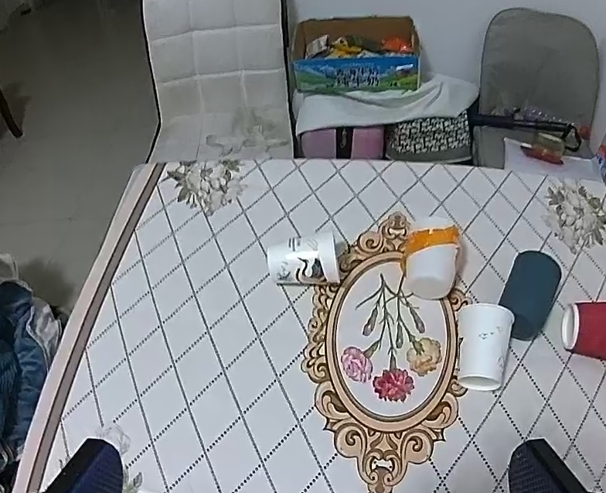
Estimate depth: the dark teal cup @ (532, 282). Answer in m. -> 0.575 metres.
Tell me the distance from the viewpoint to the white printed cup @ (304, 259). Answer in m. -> It's roughly 0.614 metres from the lens.
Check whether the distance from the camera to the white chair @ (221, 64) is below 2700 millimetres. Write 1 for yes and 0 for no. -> 1
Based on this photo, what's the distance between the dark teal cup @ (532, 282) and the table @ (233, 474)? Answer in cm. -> I get 45.0 centimetres.
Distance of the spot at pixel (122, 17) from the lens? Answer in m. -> 3.398 metres, roughly.
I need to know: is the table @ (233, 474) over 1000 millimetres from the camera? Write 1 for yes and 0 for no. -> 0
